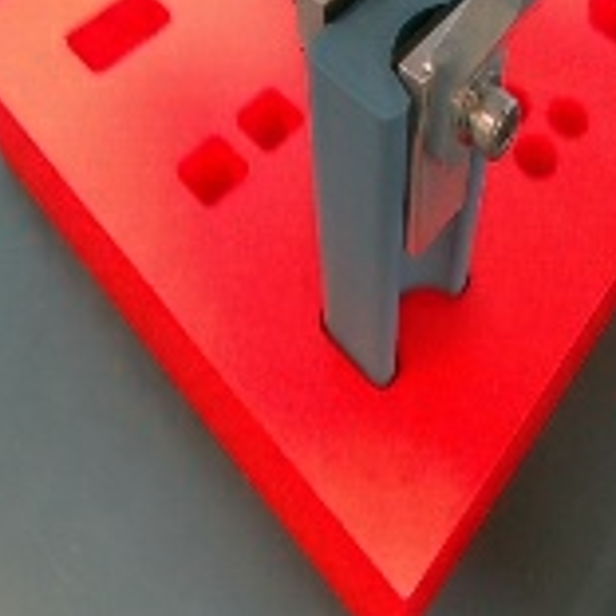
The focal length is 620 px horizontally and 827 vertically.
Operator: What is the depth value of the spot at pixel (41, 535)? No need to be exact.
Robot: 20 cm.
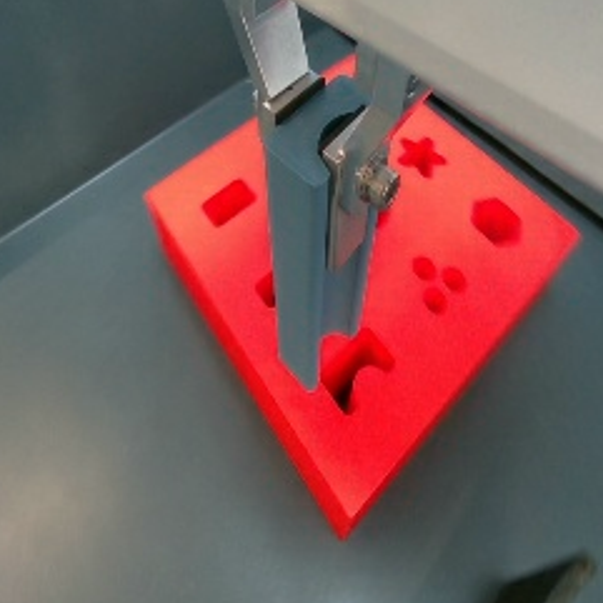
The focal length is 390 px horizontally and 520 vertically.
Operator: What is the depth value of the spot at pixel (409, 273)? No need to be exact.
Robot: 26 cm.
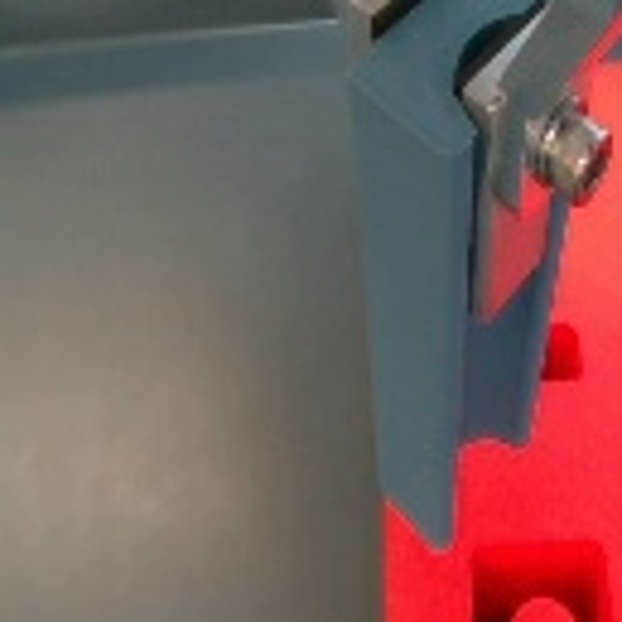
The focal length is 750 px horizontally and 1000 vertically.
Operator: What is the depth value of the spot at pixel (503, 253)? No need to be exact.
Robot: 13 cm.
